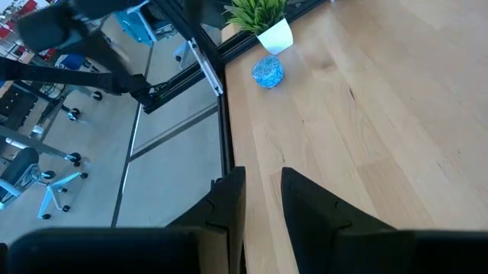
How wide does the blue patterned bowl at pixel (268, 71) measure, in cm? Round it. 6 cm
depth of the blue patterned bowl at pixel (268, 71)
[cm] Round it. 48 cm
